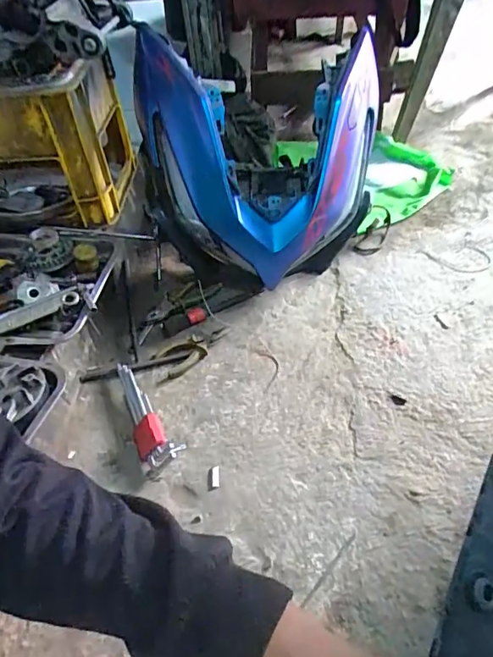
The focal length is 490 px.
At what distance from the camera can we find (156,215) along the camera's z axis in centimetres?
95.9

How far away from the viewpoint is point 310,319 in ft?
3.096

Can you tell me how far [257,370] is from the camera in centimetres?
84.6

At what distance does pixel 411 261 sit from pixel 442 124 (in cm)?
66.6

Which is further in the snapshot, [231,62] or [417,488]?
[231,62]

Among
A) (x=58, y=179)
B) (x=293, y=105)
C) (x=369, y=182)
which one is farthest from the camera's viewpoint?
(x=293, y=105)

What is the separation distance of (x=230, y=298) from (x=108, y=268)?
0.814ft

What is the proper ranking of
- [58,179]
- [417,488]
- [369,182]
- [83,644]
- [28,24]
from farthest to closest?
[369,182] → [58,179] → [28,24] → [417,488] → [83,644]

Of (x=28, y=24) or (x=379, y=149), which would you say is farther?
(x=379, y=149)

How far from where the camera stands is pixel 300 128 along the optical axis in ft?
5.031

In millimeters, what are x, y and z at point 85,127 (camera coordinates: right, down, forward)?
(-278, -349, 852)

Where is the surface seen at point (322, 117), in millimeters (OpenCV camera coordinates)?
(133, -370, 859)

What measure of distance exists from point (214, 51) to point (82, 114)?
601 mm

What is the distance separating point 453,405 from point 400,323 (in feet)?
0.617

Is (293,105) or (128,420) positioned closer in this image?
(128,420)

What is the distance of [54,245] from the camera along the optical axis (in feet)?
2.796

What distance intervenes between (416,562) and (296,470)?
0.630 ft

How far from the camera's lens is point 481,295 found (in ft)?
3.142

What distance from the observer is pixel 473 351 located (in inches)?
33.95

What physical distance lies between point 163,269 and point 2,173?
41.0 centimetres

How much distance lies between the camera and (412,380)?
82.4cm

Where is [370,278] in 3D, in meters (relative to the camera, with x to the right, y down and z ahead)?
(0.253, -0.101, 0.999)

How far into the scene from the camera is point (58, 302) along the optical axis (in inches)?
30.09
